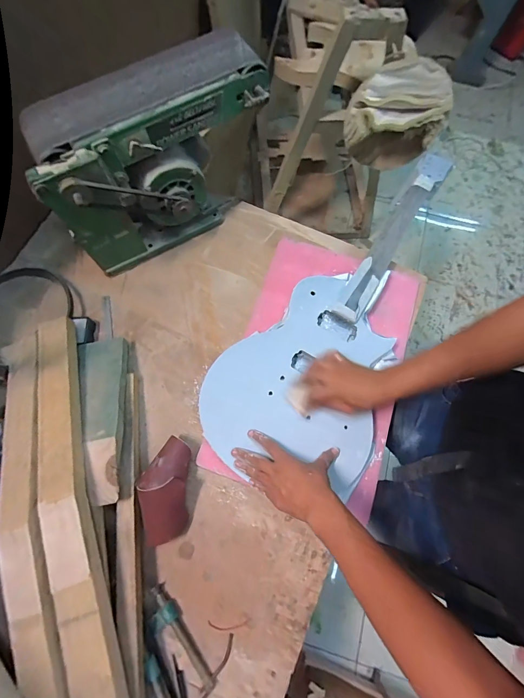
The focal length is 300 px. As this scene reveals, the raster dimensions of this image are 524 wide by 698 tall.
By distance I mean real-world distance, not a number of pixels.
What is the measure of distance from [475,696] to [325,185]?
1.845m

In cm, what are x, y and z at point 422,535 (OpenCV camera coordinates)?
(24.8, 28.8, 46.6)

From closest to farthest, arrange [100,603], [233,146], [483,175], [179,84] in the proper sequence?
1. [100,603]
2. [179,84]
3. [233,146]
4. [483,175]

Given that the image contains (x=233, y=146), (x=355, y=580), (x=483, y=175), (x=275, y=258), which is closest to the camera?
(x=355, y=580)

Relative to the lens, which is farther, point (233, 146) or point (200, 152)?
point (233, 146)

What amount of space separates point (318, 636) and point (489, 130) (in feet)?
8.678

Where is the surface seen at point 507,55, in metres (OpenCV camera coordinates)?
(1.464, -1.751, 1.798)

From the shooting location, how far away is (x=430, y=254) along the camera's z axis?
4.957 feet

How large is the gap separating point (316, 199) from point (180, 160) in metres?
1.200

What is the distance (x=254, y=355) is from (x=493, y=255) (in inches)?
63.82

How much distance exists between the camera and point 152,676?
1.506ft

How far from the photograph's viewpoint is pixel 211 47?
50.5 centimetres

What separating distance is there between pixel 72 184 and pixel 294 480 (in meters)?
0.560

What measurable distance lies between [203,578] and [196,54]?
88.6 centimetres

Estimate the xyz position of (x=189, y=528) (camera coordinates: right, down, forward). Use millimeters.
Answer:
(-130, 321, 539)

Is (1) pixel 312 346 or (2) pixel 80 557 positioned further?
(1) pixel 312 346

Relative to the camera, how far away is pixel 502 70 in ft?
5.949

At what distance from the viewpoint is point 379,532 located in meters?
0.642

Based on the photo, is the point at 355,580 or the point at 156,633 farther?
the point at 156,633

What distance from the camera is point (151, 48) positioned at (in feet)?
4.384

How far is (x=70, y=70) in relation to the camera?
4.383ft

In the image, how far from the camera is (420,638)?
0.874 ft

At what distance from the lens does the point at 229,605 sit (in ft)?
1.675
